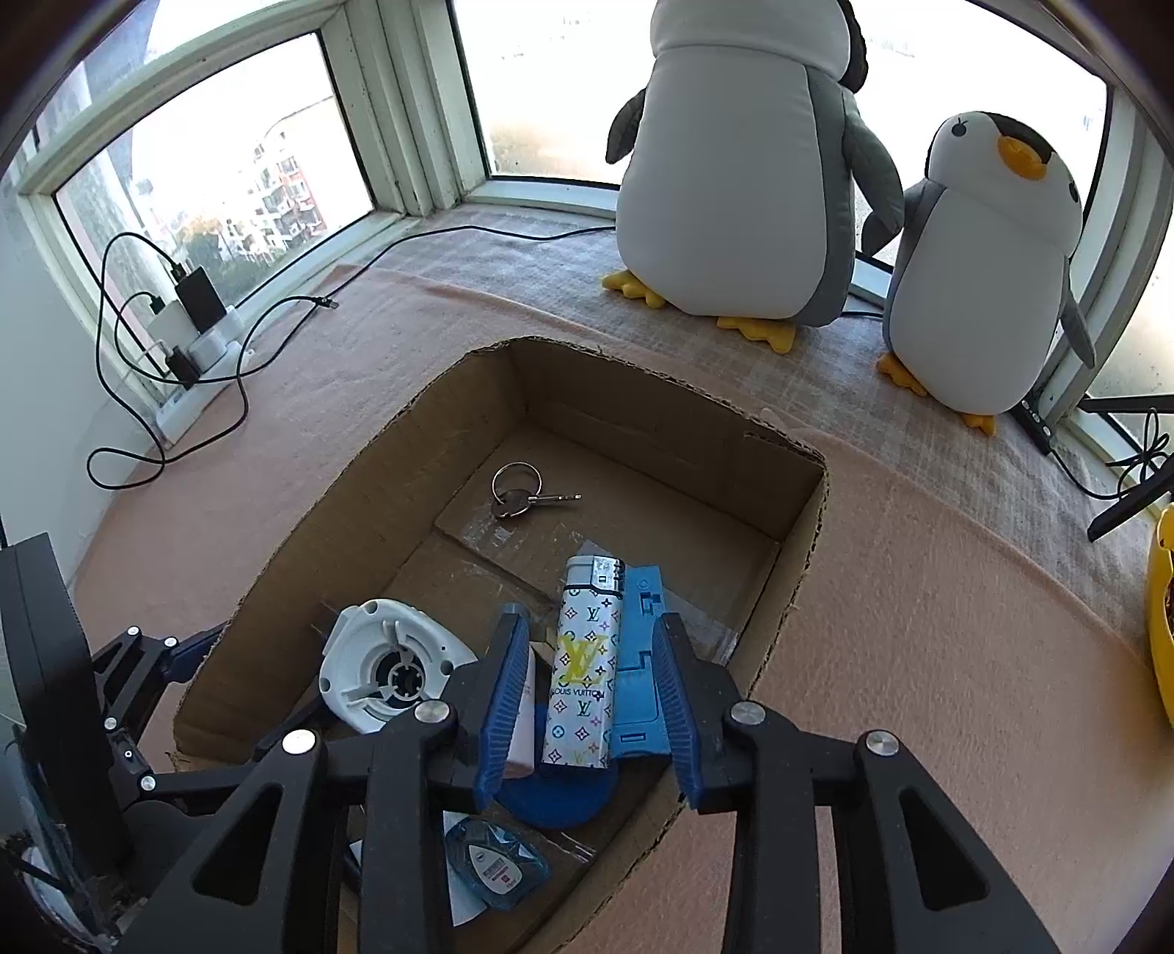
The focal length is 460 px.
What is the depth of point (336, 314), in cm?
36.8
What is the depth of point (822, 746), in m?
0.068
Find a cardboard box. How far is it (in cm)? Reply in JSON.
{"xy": [687, 485], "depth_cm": 21.2}
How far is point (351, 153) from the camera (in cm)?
38.5
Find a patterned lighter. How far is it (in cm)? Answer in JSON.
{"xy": [577, 717], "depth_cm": 14.3}
